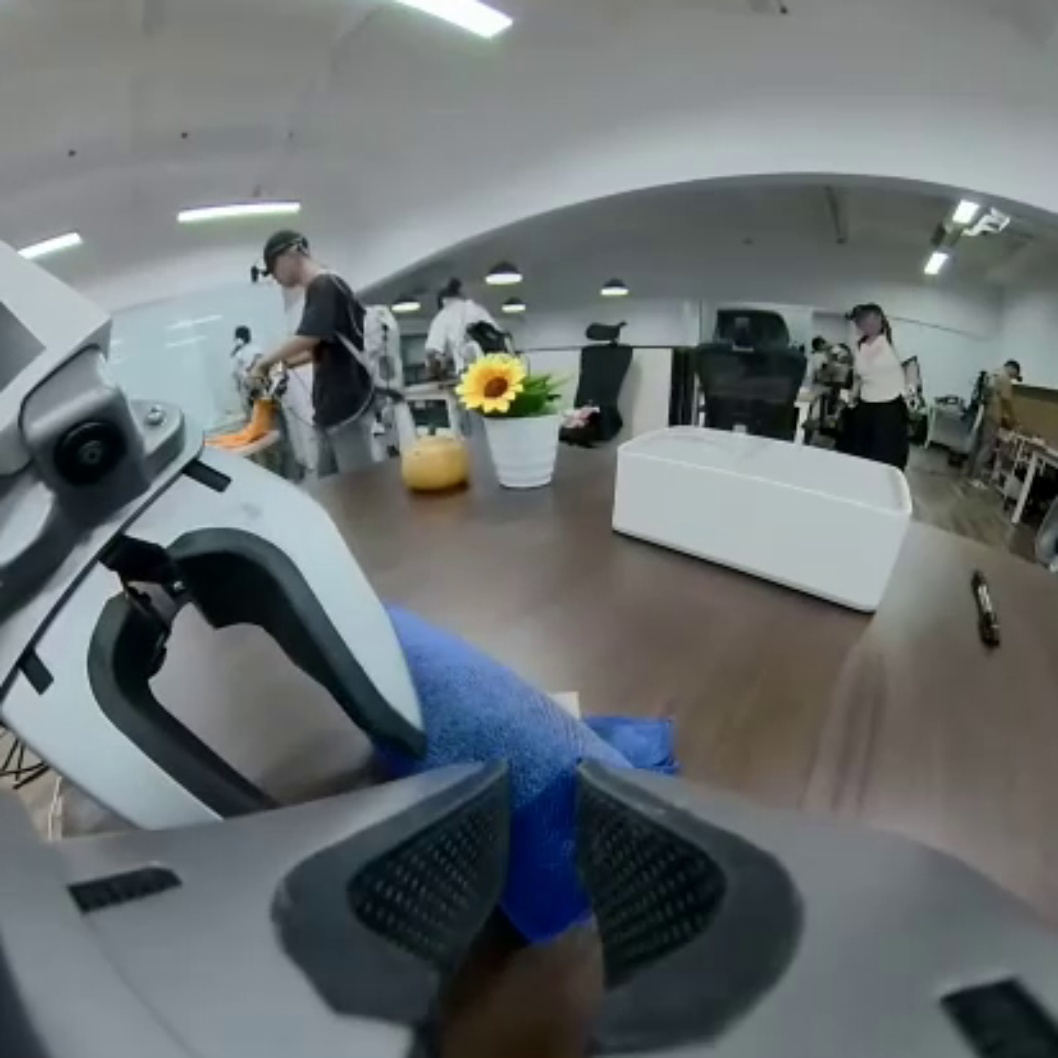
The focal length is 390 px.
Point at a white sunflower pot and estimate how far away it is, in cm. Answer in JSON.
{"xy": [518, 441], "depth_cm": 48.5}
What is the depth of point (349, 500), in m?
0.524
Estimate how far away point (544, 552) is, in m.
0.364
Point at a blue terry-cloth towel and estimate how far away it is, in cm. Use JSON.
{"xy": [480, 710], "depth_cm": 11.4}
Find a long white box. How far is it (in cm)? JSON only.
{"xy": [810, 521], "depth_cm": 26.0}
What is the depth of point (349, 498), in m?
0.536
